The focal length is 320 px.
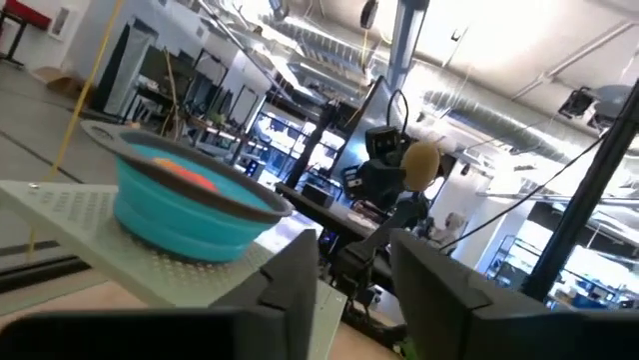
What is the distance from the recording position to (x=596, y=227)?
4468 mm

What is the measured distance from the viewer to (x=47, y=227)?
0.843ft

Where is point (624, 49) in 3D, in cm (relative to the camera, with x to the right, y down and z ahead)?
(266.4, -117.8, 282.4)

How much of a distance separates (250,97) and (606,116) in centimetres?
464.5

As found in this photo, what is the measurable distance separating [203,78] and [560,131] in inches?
197.99

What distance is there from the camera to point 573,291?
4.396 m

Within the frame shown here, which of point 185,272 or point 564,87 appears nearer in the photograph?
point 185,272

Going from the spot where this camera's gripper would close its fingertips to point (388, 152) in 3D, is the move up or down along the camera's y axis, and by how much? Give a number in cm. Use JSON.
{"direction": "up", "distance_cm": 7.3}

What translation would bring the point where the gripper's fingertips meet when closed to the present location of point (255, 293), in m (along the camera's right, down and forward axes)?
(-0.023, 0.003, -0.045)

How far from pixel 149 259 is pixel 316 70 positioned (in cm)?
538.8

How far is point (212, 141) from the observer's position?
5170 mm

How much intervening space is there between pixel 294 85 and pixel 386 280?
4.846m

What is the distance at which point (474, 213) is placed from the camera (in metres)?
5.121

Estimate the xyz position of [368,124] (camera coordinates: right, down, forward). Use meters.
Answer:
(0.187, -0.235, 1.294)

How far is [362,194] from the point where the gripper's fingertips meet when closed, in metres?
0.429

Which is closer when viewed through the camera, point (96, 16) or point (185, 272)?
point (185, 272)

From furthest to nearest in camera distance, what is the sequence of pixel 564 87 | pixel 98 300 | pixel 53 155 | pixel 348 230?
pixel 564 87
pixel 53 155
pixel 348 230
pixel 98 300

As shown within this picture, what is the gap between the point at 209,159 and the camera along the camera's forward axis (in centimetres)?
43.8

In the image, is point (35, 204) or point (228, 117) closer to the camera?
point (35, 204)

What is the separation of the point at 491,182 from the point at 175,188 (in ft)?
18.495

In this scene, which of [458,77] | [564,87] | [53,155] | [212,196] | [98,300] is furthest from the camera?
[458,77]

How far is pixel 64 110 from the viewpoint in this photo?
15.874 feet

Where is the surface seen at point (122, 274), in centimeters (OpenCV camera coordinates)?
(-15.1, 6.9, 24.2)

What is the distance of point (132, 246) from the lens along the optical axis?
28.1cm

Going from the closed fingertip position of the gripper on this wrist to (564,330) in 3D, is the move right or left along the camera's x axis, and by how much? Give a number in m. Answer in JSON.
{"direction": "right", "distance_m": 0.019}

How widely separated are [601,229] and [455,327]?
19.339ft

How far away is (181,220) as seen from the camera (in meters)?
0.275
